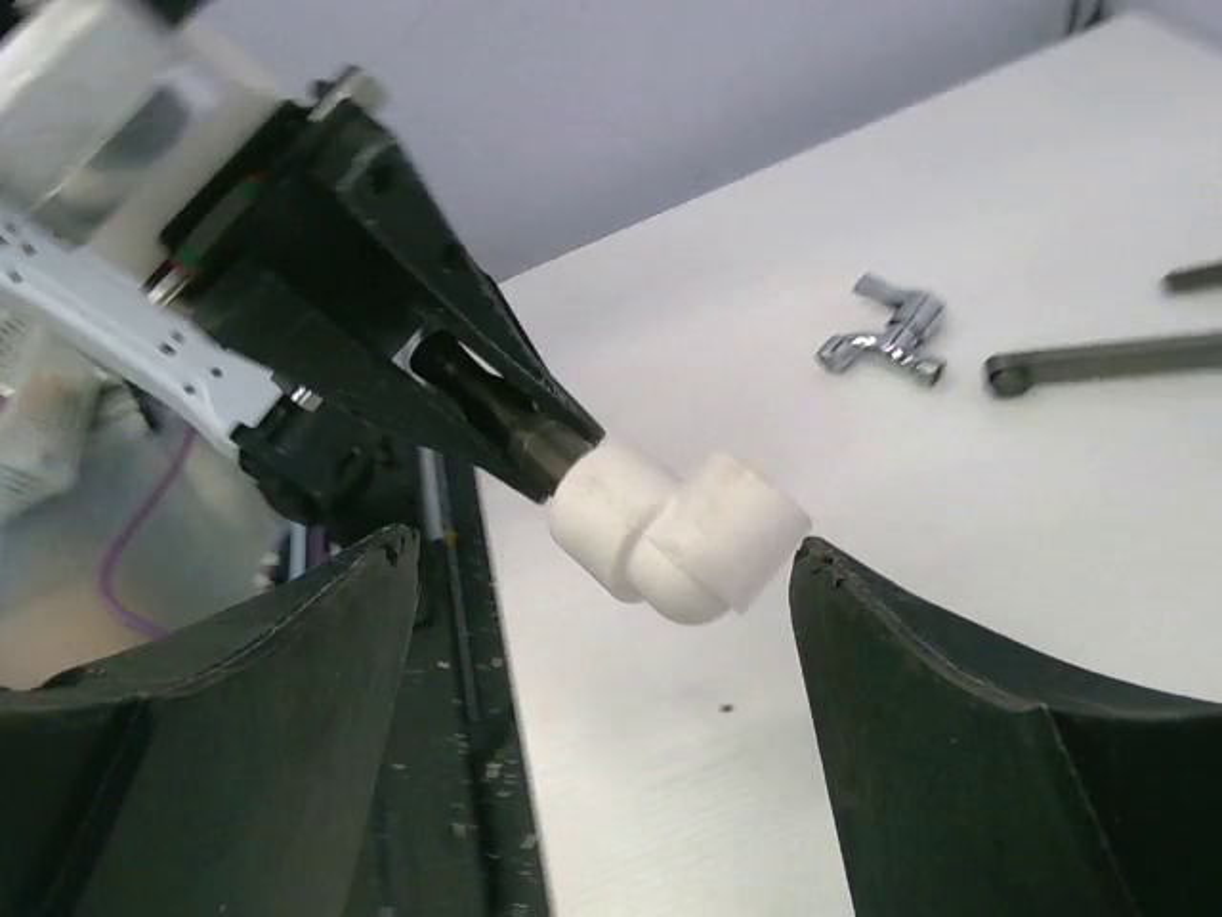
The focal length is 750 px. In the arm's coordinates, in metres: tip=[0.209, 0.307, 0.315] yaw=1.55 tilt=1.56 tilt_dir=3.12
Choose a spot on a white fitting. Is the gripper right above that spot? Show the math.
White fitting: at (694, 545)
Going straight down, the gripper lands at: (785, 856)
Offset right in the image: about 0.013 m (measured in the arm's xy plane; from this camera angle, the point appears left of the landing spot)
Offset up in the image: about 0.020 m
Image right, in the arm's axes = (cos(yaw), sin(yaw)) = (cos(1.55), sin(1.55)) = (0.021, 1.000)
Image up, in the arm's axes = (-sin(yaw), cos(yaw)) = (-1.000, 0.021)
Move = offset right * image right + offset up * image up = 0.013 * (0.021, 1.000) + 0.020 * (-1.000, 0.021) = (-0.020, 0.013) m
New position = tip + move = (0.209, 0.307) + (-0.020, 0.013) = (0.189, 0.320) m
Distance to move = sqrt((-0.020)^2 + 0.013^2) = 0.024 m
Lined up (within 0.02 m)? 0.024 >= 0.02, so no
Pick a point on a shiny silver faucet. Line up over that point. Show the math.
Shiny silver faucet: at (913, 323)
Going straight down, the gripper lands at: (785, 856)
Offset right in the image: about 0.137 m
Offset up in the image: about 0.318 m
Image right, in the arm's axes = (cos(yaw), sin(yaw)) = (cos(1.55), sin(1.55)) = (0.021, 1.000)
Image up, in the arm's axes = (-sin(yaw), cos(yaw)) = (-1.000, 0.021)
Move = offset right * image right + offset up * image up = 0.137 * (0.021, 1.000) + 0.318 * (-1.000, 0.021) = (-0.315, 0.144) m
New position = tip + move = (0.209, 0.307) + (-0.315, 0.144) = (-0.106, 0.451) m
Distance to move = sqrt((-0.315)^2 + 0.144^2) = 0.346 m
Lined up before the move (within 0.02 m)? 0.346 >= 0.02, so no
